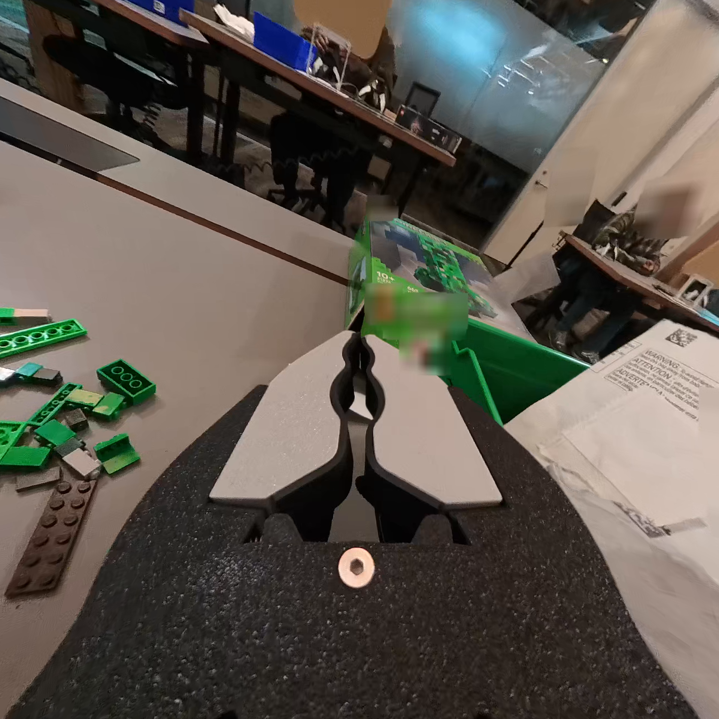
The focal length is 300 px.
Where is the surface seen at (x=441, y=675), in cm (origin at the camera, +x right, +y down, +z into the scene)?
(1.1, 4.1, 3.9)

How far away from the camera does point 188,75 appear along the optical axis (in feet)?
5.85

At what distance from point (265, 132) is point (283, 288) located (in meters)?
3.88

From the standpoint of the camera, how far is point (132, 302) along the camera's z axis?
0.26m

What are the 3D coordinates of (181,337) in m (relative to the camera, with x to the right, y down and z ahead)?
(-0.152, -0.019, 0.257)

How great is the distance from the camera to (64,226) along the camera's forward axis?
0.29 meters

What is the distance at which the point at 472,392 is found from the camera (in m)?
0.16

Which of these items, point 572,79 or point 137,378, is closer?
point 137,378

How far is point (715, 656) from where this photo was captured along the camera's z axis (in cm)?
6.5

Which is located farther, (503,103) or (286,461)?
(503,103)

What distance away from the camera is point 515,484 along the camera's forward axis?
0.219 ft

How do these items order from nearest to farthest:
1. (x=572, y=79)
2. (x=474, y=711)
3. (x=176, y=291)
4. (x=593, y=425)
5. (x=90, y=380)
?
(x=474, y=711), (x=593, y=425), (x=90, y=380), (x=176, y=291), (x=572, y=79)

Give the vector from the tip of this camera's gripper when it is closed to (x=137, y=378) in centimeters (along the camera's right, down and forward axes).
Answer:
(-15.5, 2.3, 6.7)

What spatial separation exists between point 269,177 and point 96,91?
1.28 metres

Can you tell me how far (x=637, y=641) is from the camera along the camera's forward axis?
0.04 metres

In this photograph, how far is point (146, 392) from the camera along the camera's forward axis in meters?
0.20

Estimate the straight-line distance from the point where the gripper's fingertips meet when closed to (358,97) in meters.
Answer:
1.87

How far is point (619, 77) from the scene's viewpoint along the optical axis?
275.5 centimetres

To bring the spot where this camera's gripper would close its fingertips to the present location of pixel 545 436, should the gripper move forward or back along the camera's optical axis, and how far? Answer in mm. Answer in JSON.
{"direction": "forward", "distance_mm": 38}

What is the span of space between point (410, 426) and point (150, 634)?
6.1cm

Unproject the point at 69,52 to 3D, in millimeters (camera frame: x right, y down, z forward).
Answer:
(-1459, -1544, 1516)

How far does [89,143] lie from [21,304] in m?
0.35

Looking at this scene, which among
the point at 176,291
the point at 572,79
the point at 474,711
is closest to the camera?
the point at 474,711

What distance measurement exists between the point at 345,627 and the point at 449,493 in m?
0.03

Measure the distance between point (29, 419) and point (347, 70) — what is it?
192.4 cm

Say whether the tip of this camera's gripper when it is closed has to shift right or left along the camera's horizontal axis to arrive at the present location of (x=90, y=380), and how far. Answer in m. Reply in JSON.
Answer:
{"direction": "left", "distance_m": 0.181}
